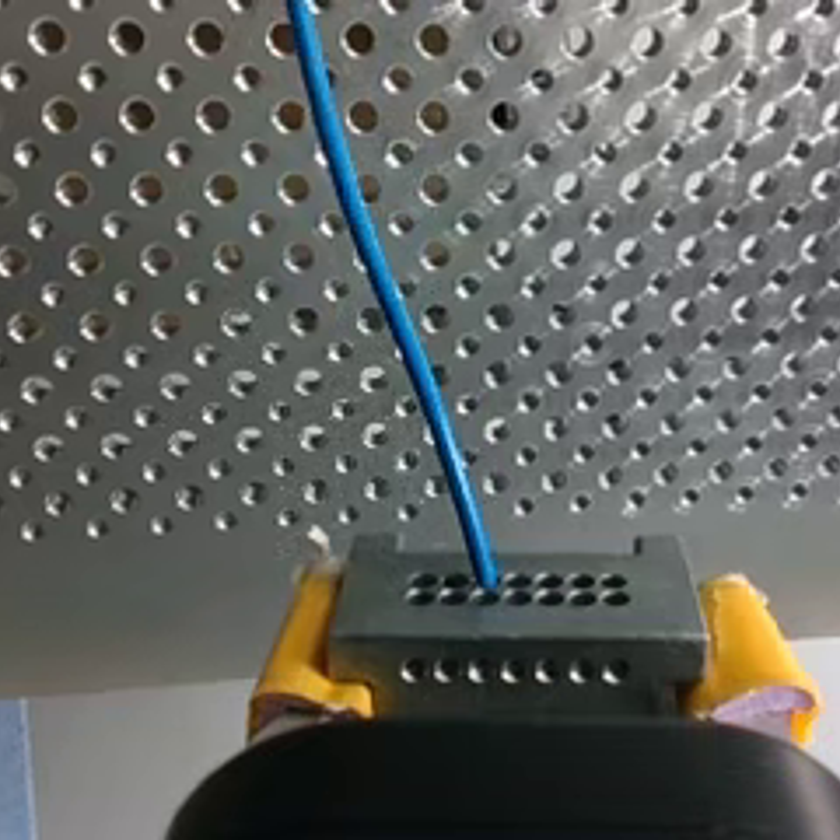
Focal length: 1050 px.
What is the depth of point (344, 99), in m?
0.29
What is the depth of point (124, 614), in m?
0.36
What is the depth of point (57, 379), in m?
0.32
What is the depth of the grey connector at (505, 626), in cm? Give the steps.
True size: about 4.2 cm
Endpoints: (330, 626), (701, 626)
Apparent size = 701 - 330 = 371 px
Depth = focal length * true size / apparent size = 1050 * 4.2 / 371 = 11.9 cm
